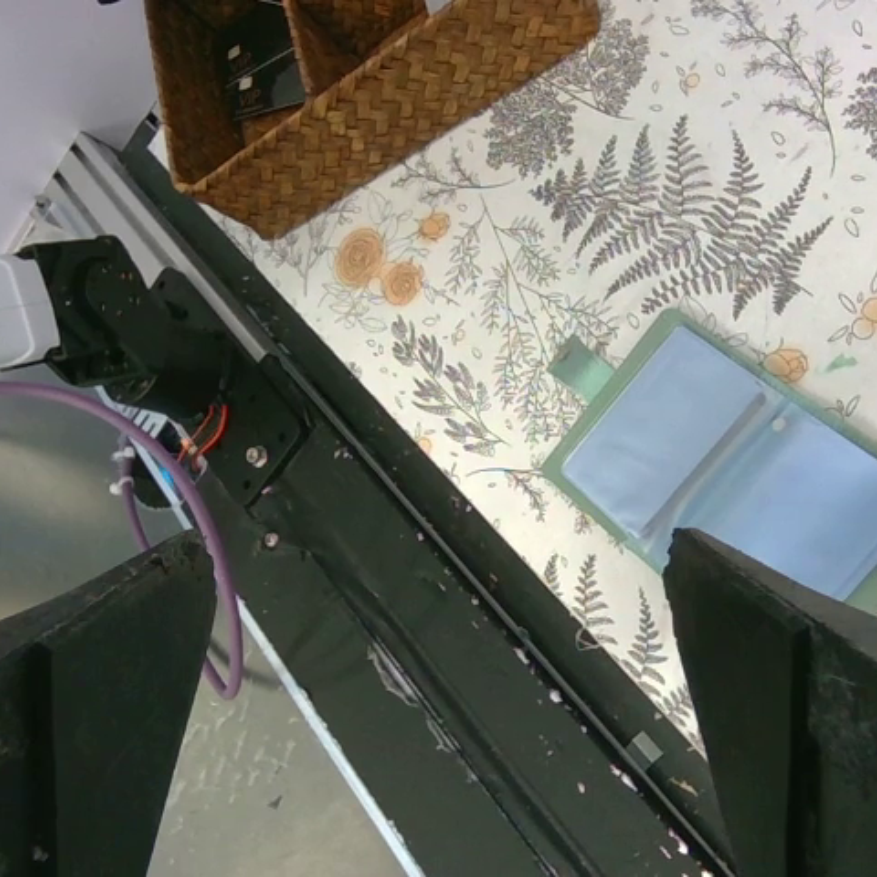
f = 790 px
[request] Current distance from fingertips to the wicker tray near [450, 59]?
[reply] Something like 35.7 centimetres.
